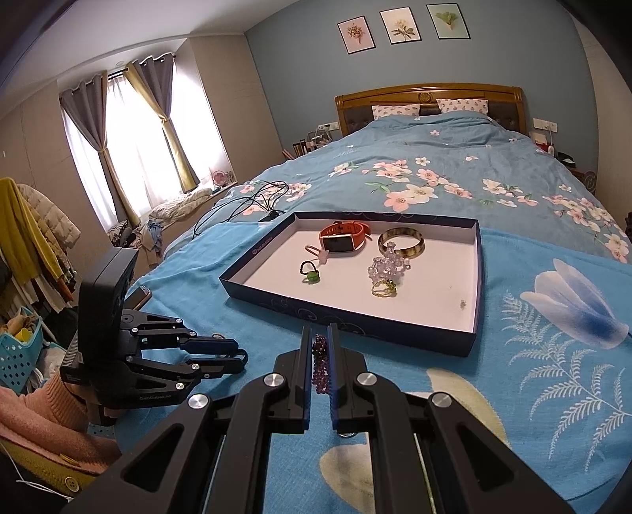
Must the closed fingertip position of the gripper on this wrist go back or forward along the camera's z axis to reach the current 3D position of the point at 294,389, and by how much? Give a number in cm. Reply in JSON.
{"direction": "back", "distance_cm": 5.3}

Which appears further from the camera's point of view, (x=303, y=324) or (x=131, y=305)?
(x=131, y=305)

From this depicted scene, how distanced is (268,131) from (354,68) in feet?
4.24

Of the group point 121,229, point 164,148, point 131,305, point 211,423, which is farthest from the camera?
point 164,148

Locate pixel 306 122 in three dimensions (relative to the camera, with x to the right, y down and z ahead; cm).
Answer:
(-12.4, -172.1, 238.4)

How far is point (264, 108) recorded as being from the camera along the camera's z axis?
238.7 cm

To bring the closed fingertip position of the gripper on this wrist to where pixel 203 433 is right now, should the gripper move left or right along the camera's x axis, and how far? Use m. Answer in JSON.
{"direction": "left", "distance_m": 0.034}

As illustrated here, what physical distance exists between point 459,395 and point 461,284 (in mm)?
126

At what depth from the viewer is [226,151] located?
2192 millimetres

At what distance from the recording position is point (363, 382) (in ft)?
0.25

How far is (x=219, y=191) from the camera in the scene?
7.530 ft

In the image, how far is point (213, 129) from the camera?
2.04m

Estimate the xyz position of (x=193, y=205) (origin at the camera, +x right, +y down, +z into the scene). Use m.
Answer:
(-1.187, -0.655, 2.041)

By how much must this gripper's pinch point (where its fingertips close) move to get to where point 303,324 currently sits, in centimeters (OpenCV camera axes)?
(-1.5, 1.6, 11.7)

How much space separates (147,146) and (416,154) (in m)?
2.47

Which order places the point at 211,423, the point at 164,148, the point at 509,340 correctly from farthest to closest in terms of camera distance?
1. the point at 164,148
2. the point at 509,340
3. the point at 211,423

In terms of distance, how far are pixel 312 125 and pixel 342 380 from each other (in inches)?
112.58

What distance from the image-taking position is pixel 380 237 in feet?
1.05

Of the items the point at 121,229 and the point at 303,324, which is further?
the point at 121,229

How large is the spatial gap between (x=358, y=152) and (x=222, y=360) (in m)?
1.06

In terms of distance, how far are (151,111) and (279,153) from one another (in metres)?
1.69

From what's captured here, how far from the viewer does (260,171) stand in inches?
102.59

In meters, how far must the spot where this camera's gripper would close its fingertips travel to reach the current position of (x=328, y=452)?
0.09

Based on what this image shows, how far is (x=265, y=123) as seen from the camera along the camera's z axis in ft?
8.11

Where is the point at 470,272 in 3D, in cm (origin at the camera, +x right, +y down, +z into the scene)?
(17.2, -0.2, 23.5)

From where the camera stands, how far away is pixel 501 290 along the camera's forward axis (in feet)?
0.66

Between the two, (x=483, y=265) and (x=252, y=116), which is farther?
(x=252, y=116)
